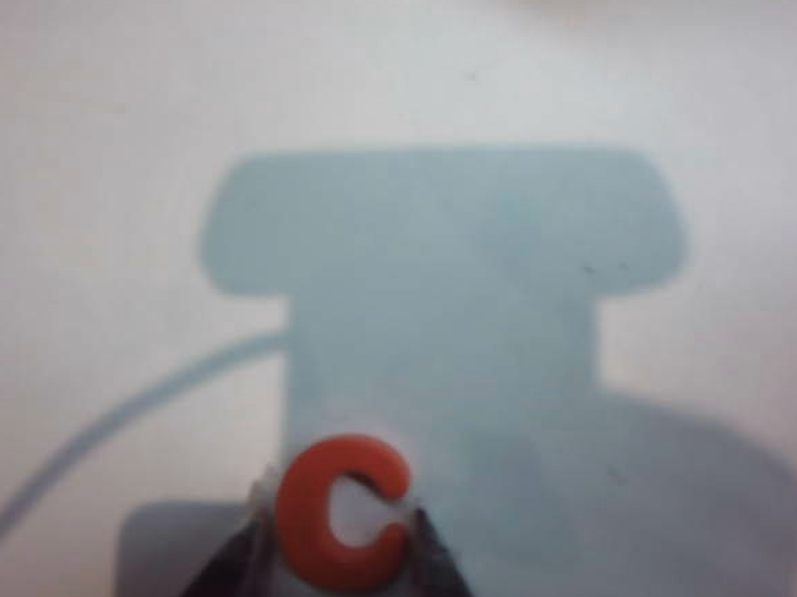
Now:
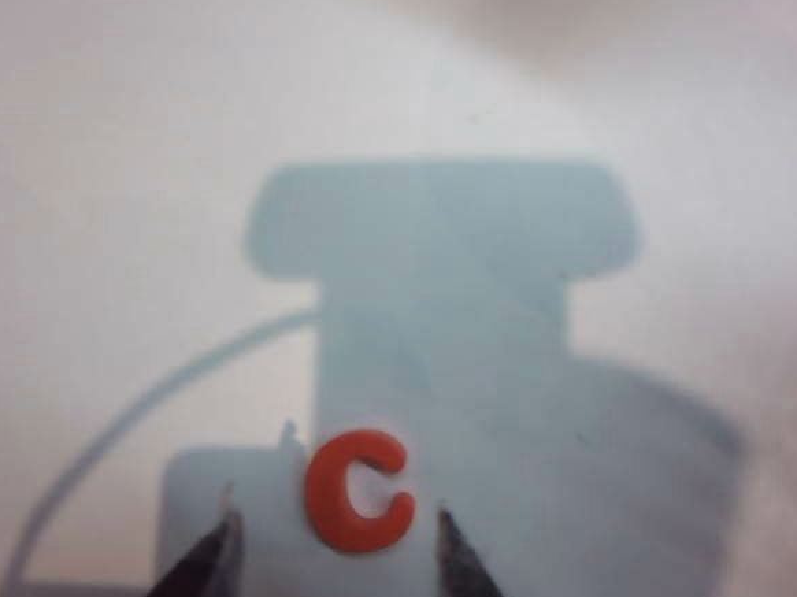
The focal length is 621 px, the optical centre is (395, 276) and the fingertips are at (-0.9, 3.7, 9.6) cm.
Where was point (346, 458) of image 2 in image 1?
[330, 472]
